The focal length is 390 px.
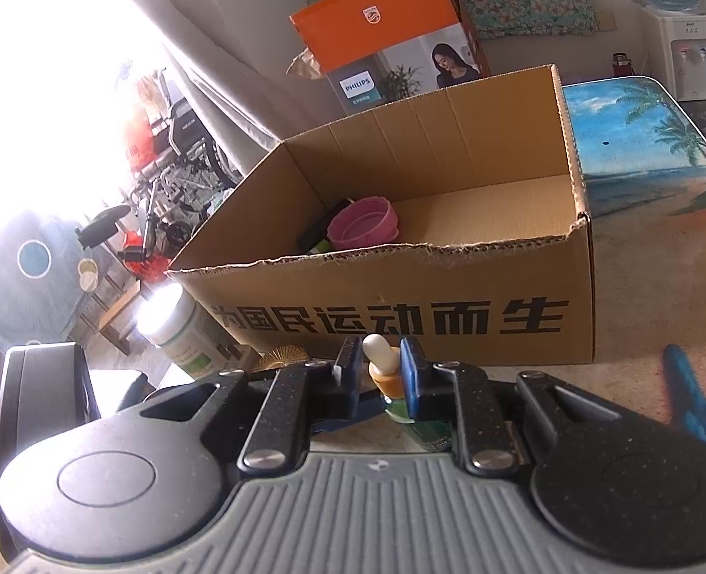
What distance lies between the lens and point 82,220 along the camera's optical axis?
1.95m

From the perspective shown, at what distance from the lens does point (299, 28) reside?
93.5 centimetres

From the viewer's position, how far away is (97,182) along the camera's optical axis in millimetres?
2010

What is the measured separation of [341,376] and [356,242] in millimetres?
281

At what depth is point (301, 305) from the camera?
255 millimetres

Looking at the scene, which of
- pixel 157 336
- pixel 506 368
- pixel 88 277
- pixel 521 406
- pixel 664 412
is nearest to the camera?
pixel 521 406

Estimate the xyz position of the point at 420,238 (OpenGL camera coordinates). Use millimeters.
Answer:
(65, 46, -367)

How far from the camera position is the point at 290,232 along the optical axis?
437mm

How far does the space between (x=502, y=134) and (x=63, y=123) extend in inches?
100.31

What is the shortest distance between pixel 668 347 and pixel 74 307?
256.0 cm

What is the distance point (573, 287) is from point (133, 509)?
179 millimetres

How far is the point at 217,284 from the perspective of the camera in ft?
0.92

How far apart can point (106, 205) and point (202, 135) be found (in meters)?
0.97

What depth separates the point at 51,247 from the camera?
5.853 feet

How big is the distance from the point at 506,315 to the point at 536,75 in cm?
22.2

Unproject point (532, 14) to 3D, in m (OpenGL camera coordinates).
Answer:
(0.725, 1.106, -1.175)

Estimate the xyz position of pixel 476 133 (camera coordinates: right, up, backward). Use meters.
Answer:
(0.116, 0.145, -0.335)

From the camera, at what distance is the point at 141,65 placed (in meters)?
1.94

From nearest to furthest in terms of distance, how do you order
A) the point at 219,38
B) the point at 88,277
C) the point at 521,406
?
the point at 521,406 → the point at 219,38 → the point at 88,277

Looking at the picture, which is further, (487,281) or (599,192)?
(599,192)

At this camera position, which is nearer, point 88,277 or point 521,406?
point 521,406

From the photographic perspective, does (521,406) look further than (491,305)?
No

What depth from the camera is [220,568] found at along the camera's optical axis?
0.04m
